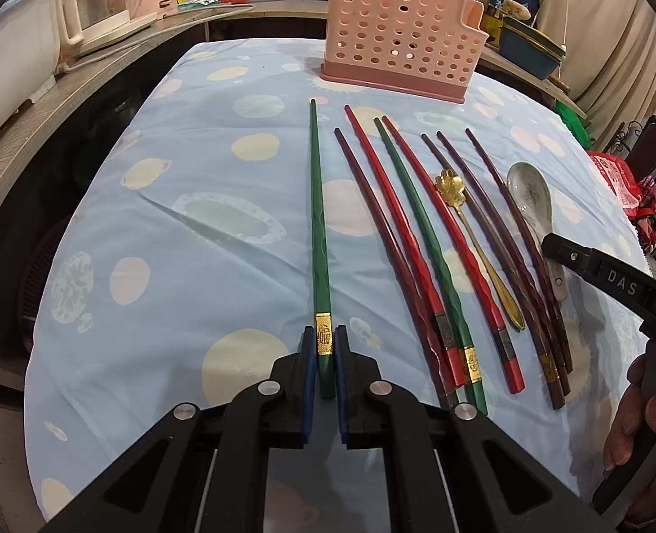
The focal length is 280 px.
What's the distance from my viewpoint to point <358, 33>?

~21.4 cm

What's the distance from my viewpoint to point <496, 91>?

~34.6 cm

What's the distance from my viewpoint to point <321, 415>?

~10.9 cm

